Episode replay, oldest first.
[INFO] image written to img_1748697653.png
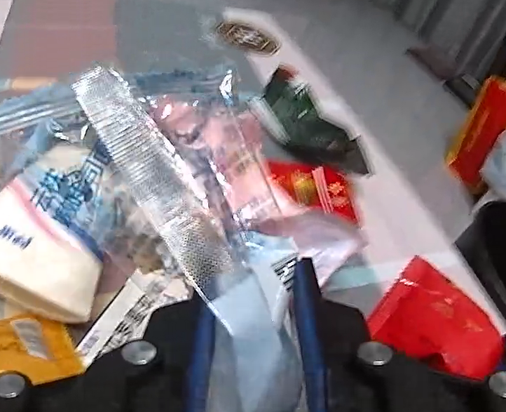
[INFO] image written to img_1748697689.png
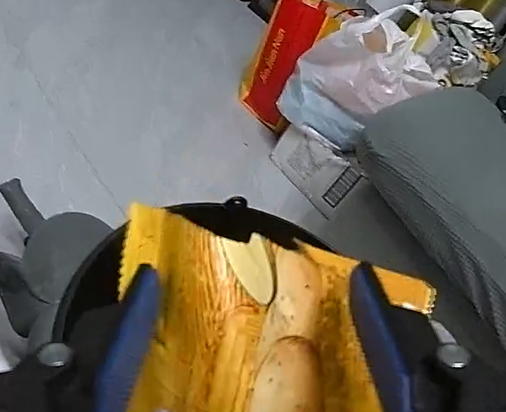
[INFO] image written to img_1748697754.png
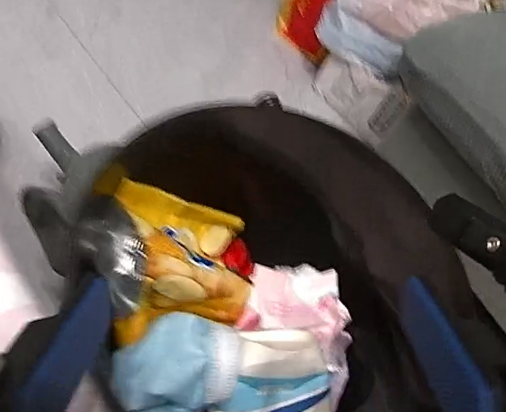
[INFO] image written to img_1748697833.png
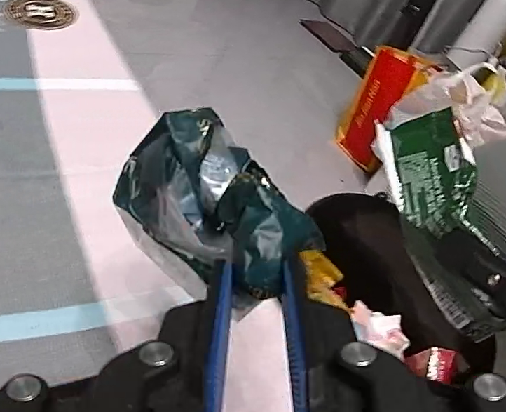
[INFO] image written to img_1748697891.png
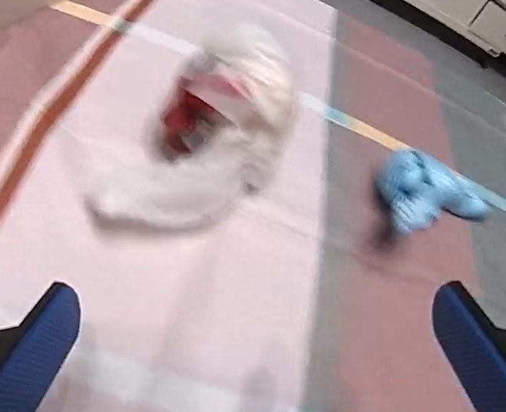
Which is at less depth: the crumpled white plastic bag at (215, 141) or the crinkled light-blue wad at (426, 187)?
The crumpled white plastic bag.
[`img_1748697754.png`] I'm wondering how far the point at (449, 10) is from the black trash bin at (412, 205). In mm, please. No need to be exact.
706 millimeters.
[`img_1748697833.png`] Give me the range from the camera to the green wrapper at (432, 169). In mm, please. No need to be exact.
225 millimeters.
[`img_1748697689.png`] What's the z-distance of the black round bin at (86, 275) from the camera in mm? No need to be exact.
200 millimeters.
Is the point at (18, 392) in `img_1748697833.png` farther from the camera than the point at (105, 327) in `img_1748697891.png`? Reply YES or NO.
NO.
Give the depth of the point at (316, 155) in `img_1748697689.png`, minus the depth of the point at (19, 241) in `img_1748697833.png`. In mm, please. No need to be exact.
764 millimeters.
